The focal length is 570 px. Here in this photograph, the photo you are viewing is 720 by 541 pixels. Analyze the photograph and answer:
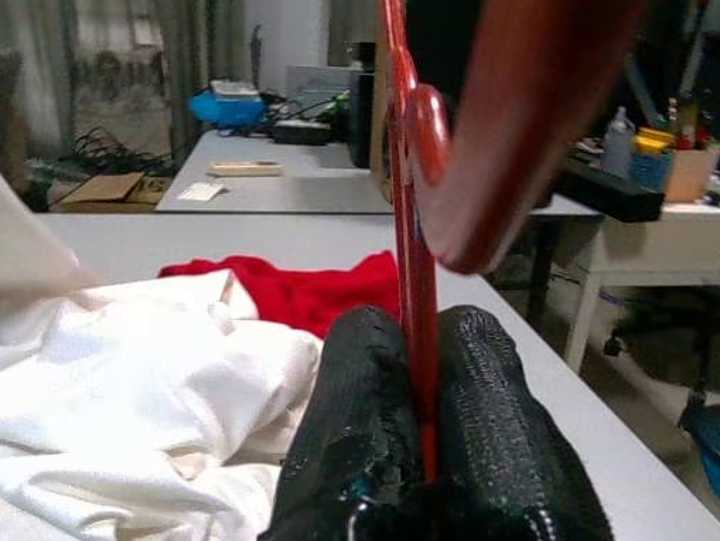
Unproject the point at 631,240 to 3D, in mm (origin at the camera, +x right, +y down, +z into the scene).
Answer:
(469, -53, 981)

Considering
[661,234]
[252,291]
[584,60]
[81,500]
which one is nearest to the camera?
[584,60]

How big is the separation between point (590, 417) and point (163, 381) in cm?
30.2

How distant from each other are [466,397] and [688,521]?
333mm

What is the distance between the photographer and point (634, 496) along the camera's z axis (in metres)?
0.338

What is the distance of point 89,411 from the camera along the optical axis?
0.818 ft

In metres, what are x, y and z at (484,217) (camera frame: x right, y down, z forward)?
(0.012, -0.005, 0.056)

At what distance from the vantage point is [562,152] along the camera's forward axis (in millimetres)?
50

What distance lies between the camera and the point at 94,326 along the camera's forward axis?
279 millimetres

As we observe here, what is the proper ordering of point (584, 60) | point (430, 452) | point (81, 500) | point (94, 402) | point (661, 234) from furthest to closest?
point (661, 234)
point (94, 402)
point (81, 500)
point (430, 452)
point (584, 60)

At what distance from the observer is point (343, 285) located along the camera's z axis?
1.544ft

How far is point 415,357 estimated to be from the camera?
76mm

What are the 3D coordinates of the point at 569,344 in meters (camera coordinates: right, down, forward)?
(0.388, 0.138, 1.055)

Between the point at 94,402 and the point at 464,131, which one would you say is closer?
the point at 464,131

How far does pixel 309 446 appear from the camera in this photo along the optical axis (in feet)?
0.208

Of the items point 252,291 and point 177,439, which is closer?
point 177,439

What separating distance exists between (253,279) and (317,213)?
1.374 feet

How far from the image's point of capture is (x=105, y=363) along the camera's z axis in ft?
0.882

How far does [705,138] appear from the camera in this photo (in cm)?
102.6

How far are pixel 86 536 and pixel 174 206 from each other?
73.6 cm

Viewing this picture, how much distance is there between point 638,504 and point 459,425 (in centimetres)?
33.0

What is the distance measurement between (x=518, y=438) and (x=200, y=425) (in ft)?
0.708

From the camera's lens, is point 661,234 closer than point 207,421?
No
